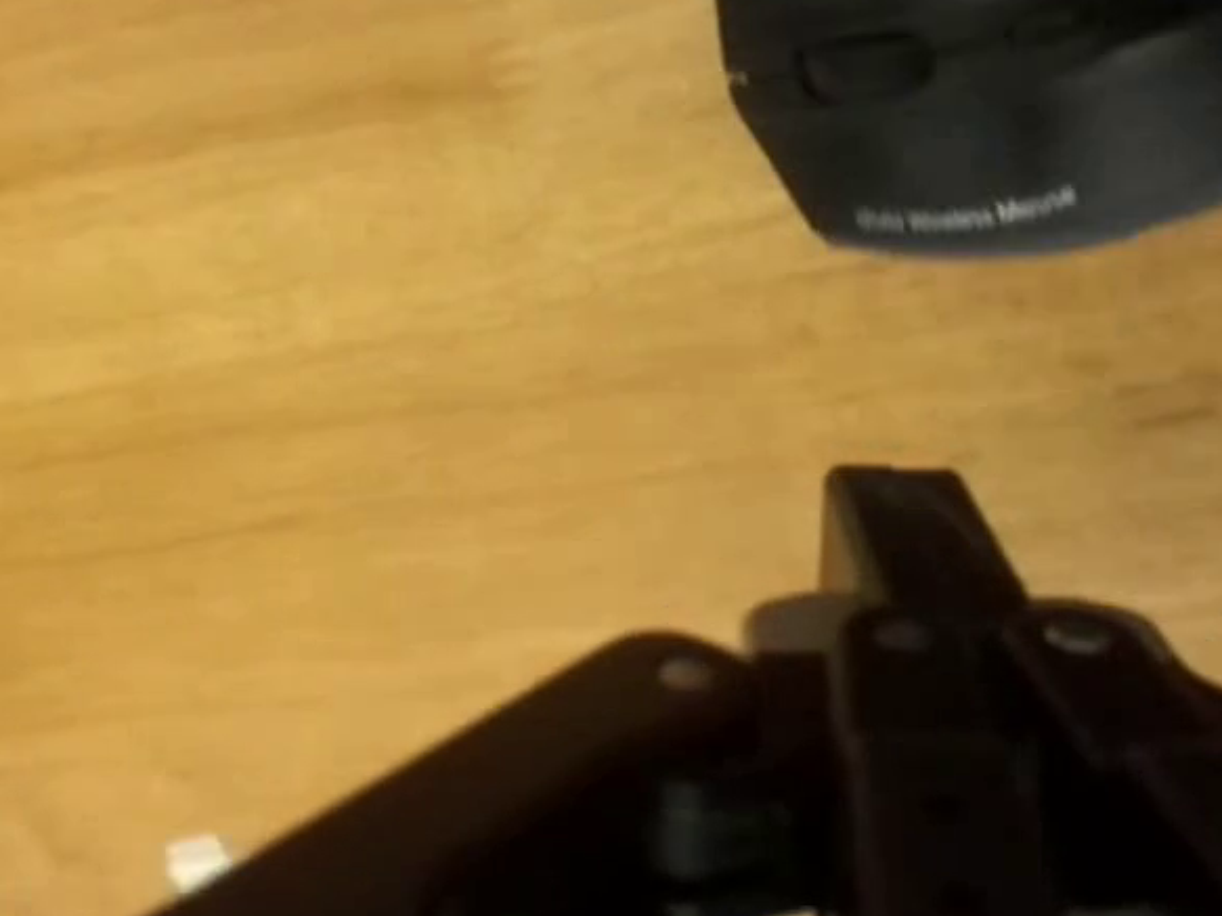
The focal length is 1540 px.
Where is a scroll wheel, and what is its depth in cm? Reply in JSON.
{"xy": [866, 68], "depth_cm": 18.4}
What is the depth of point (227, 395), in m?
0.259
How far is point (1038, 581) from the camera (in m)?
0.251
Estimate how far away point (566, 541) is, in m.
0.262
